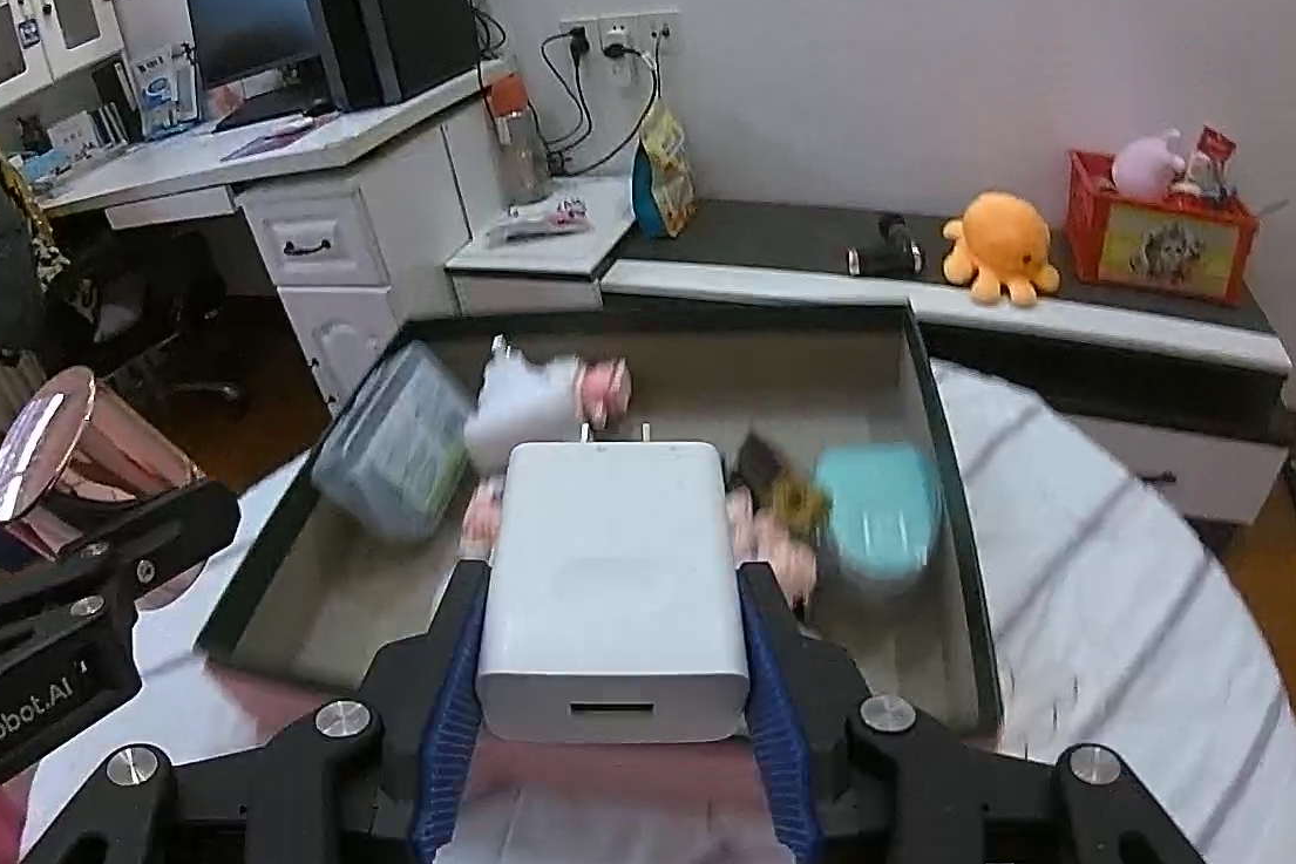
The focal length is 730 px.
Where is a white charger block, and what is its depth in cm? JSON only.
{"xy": [617, 585], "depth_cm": 10.9}
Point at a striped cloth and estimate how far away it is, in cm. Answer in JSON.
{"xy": [1151, 655], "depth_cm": 21.7}
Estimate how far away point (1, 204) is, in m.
1.197
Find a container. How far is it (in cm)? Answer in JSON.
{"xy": [72, 462], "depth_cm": 12.9}
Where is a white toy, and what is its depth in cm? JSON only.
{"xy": [529, 403], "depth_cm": 32.9}
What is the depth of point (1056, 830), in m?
0.056
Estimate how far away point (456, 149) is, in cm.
128.1
